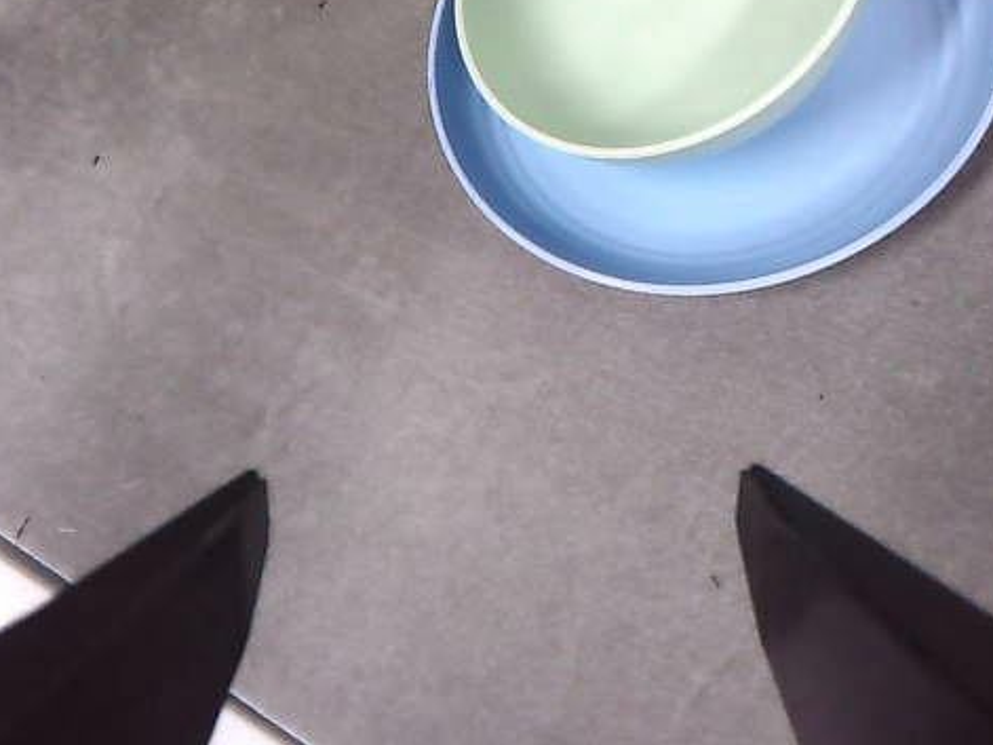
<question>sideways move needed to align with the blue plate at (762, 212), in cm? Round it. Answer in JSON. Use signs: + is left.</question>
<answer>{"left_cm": -9}</answer>
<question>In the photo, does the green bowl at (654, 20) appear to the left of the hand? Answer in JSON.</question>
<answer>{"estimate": false}</answer>
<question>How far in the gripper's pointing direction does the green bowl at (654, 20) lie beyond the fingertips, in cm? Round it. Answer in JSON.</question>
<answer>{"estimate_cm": 26}</answer>
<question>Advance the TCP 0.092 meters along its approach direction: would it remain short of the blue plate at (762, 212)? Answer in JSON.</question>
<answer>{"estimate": true}</answer>
